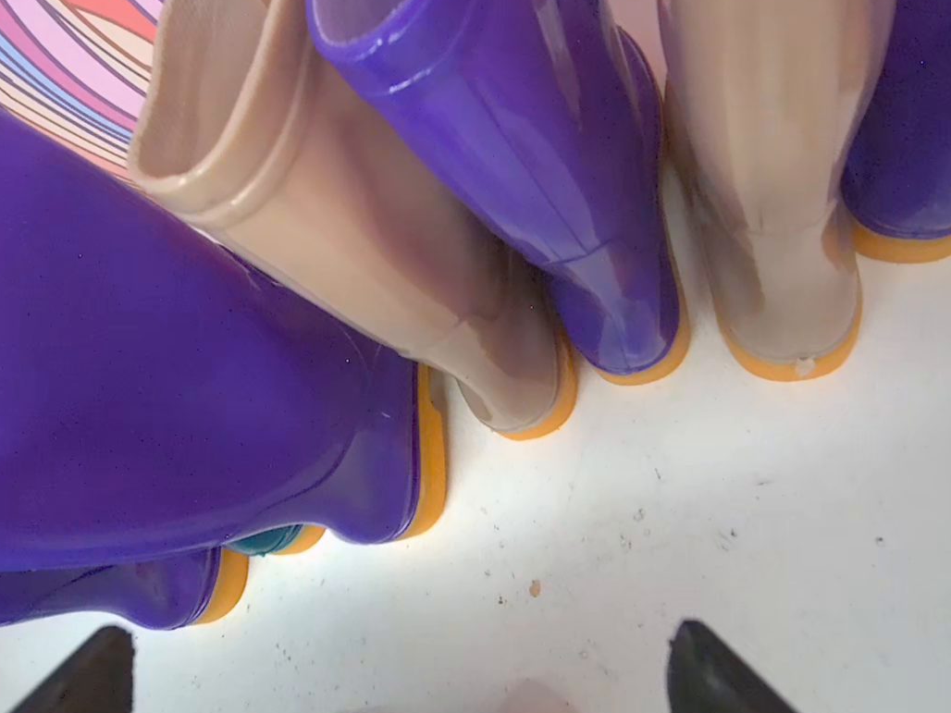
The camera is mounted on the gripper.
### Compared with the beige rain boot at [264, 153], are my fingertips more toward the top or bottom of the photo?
bottom

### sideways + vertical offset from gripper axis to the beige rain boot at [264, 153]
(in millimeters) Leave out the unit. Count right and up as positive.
(-33, 53)

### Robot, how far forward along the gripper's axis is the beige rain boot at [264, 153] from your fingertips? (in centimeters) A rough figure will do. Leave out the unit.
8

